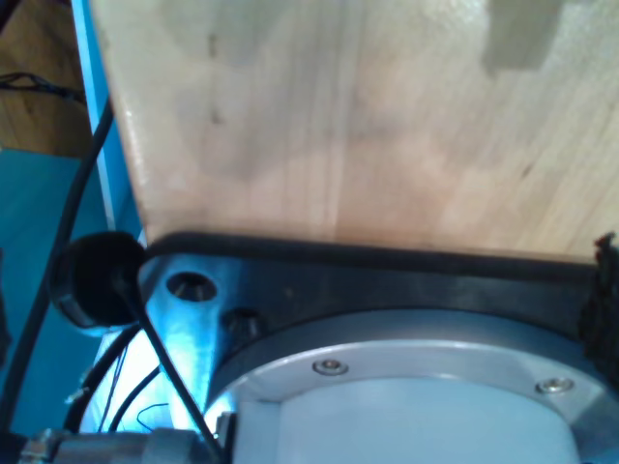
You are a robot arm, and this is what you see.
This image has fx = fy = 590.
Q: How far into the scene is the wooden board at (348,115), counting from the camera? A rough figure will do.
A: 11 centimeters
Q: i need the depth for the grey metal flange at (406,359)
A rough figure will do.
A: 14 centimeters
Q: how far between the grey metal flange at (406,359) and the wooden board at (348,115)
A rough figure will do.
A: 6 centimeters
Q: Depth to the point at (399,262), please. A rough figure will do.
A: 13 centimeters
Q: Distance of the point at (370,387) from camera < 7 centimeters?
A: no
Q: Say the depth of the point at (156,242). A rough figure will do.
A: 13 centimeters
